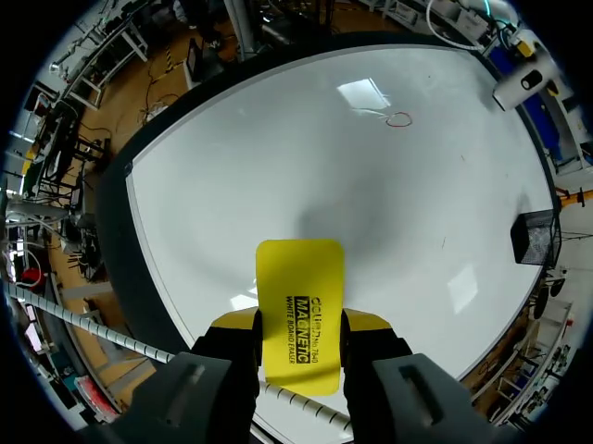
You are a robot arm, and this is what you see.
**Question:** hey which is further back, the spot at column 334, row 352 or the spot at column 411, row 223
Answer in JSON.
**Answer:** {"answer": "spot at column 411, row 223"}

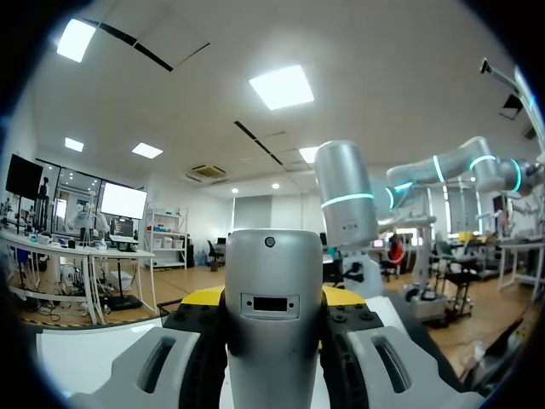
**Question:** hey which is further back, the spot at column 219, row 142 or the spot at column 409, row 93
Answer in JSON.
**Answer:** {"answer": "spot at column 219, row 142"}

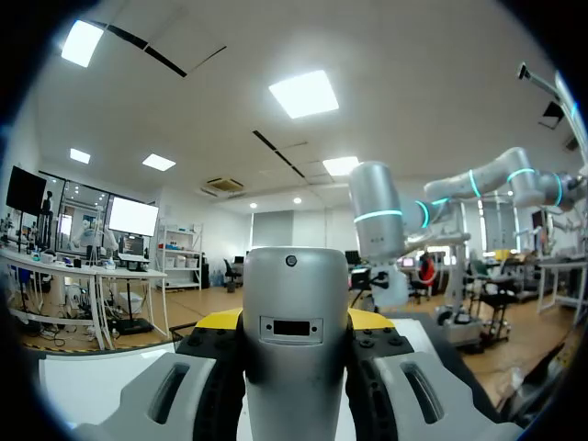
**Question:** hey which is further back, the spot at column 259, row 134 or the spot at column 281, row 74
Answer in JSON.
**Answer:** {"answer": "spot at column 259, row 134"}

